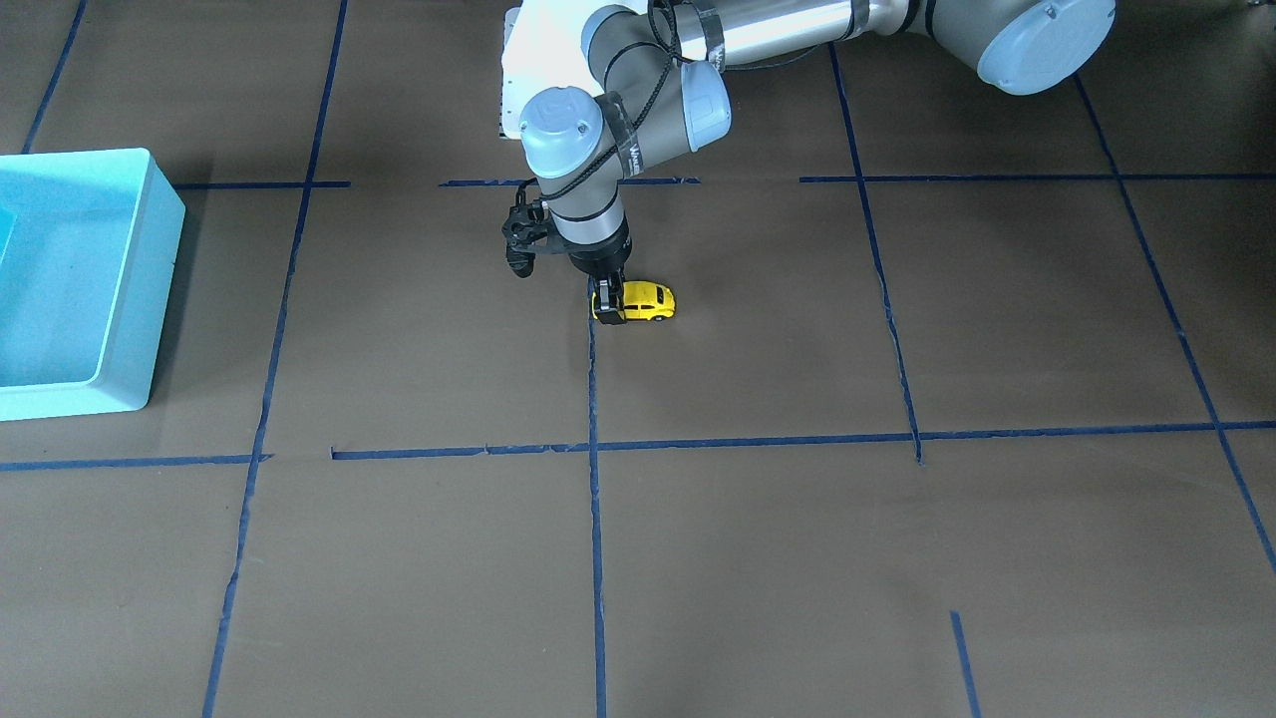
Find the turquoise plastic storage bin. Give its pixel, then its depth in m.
(90, 239), 0.917 m
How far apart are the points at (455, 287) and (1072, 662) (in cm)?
85.4
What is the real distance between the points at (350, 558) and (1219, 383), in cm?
111.6
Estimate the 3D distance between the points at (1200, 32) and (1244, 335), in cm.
61.0
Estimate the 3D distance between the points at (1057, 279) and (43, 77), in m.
1.502
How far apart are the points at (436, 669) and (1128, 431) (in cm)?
88.1
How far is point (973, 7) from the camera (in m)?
0.698
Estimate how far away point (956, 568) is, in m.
0.789
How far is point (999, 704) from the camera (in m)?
0.736
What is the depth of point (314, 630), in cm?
73.9
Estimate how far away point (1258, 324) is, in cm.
95.0
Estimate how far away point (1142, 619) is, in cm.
77.7
